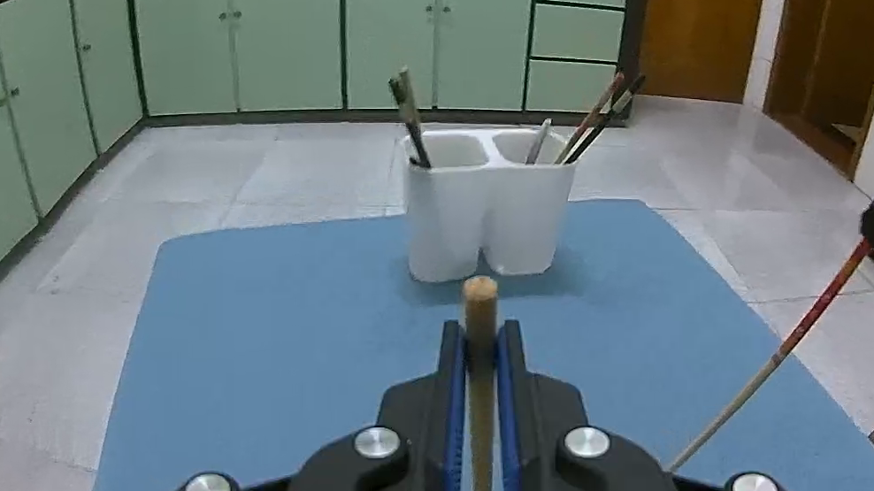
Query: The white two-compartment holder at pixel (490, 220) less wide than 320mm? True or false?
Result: true
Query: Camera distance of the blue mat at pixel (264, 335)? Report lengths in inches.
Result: 16.7in
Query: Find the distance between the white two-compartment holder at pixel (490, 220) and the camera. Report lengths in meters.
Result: 0.492m
